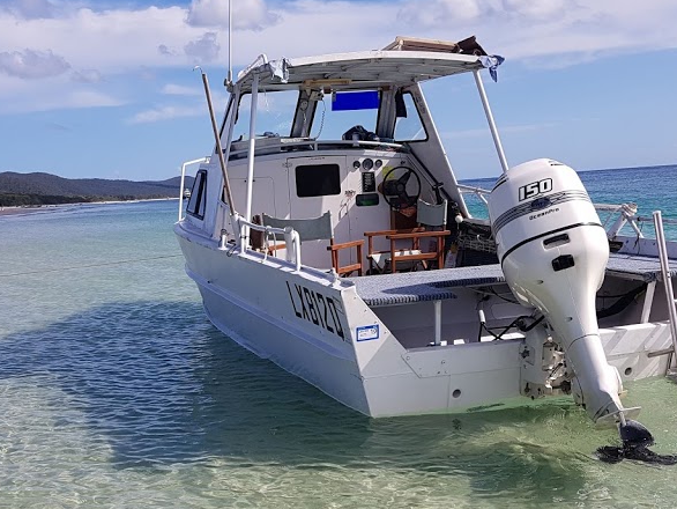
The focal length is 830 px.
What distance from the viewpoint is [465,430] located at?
256 inches

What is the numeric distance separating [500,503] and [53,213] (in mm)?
76214

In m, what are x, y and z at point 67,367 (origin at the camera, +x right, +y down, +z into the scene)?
(-3.18, 1.32, 9.51)

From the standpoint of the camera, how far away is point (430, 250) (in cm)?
1043

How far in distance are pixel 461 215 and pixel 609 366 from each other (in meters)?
4.87

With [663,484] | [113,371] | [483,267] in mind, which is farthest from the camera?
[113,371]

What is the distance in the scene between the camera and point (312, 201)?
10.4 m

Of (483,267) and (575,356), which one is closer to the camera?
(575,356)

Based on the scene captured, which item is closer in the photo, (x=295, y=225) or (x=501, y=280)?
(x=501, y=280)

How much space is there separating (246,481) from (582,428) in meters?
2.72

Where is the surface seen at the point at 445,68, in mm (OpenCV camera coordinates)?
(1156, -2006, 9274)

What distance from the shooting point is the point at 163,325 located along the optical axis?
486 inches

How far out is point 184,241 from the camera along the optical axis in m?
11.2

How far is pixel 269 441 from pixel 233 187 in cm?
423

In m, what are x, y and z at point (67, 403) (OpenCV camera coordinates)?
(-2.63, 1.44, 7.85)

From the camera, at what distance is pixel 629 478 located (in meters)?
5.47

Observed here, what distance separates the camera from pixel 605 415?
17.7ft

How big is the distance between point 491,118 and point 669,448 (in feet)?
13.2

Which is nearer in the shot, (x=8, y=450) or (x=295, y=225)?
(x=8, y=450)

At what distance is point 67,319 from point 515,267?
362 inches

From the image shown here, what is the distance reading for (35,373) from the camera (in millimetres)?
9235

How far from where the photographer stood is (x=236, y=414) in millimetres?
7299

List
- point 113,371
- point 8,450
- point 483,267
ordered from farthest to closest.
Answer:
point 113,371, point 483,267, point 8,450
